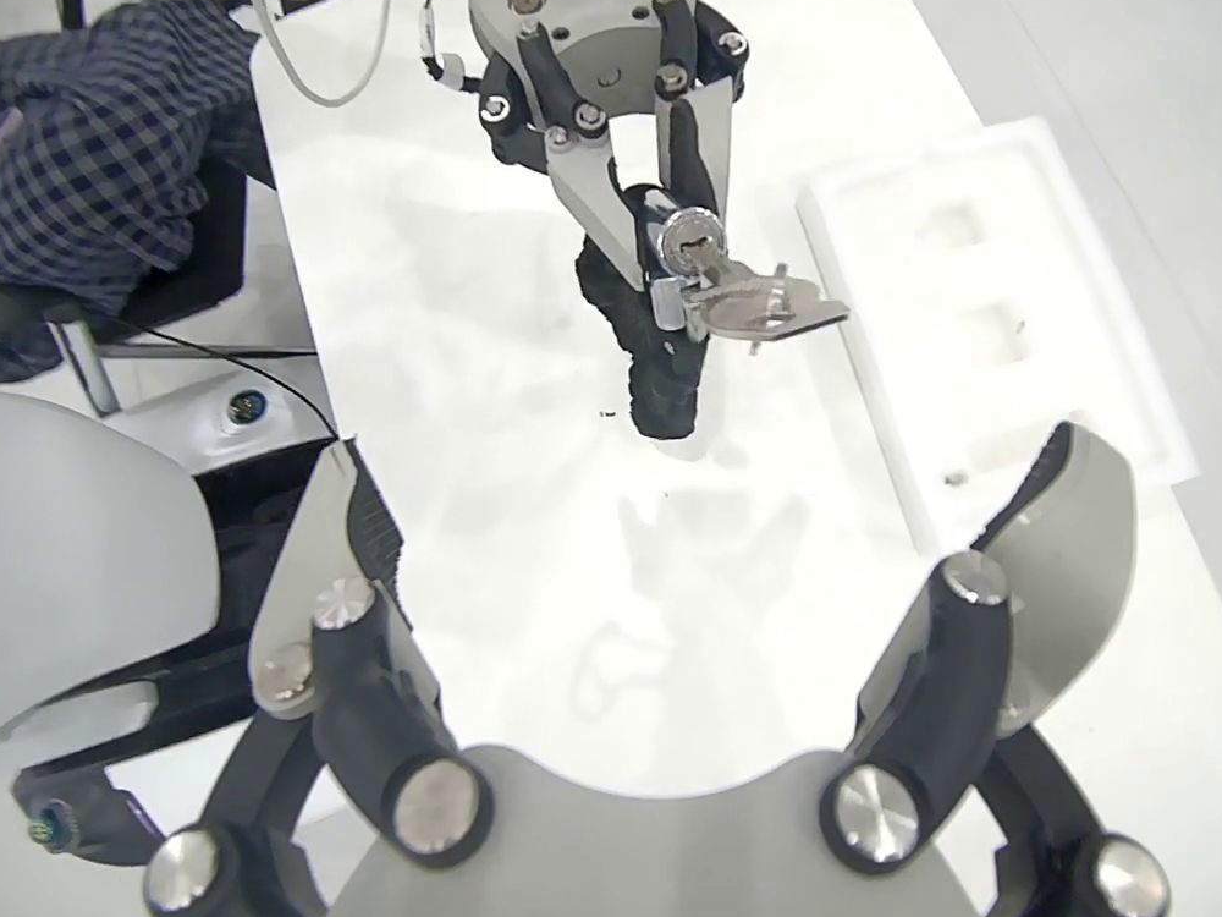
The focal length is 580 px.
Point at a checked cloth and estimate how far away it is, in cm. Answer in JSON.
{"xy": [61, 150], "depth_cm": 41.9}
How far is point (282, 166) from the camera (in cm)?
51.0
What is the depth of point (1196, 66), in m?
1.177
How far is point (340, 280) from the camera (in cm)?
49.0
